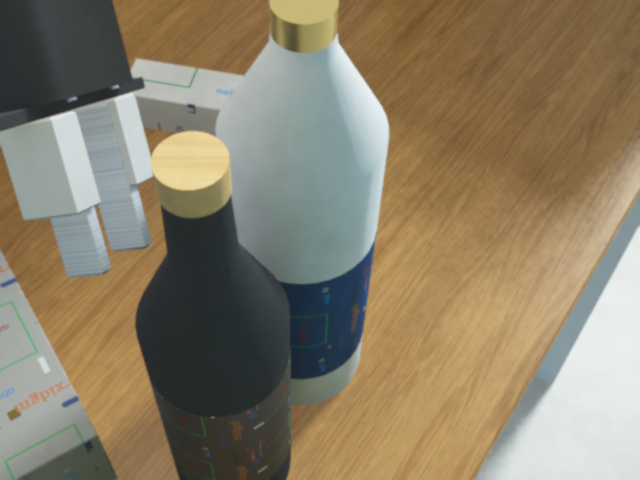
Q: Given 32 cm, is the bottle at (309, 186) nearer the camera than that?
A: No
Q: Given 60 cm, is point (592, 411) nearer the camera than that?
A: No
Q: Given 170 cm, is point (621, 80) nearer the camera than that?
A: Yes
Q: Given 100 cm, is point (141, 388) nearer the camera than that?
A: Yes
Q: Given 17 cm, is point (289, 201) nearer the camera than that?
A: No
